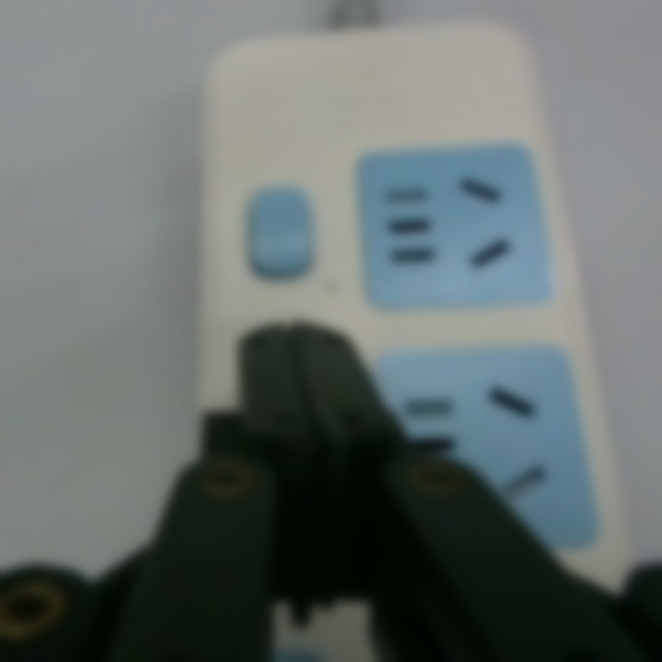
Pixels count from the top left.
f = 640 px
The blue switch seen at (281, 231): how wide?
11 millimetres
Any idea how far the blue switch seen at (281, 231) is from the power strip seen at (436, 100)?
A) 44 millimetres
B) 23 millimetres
A
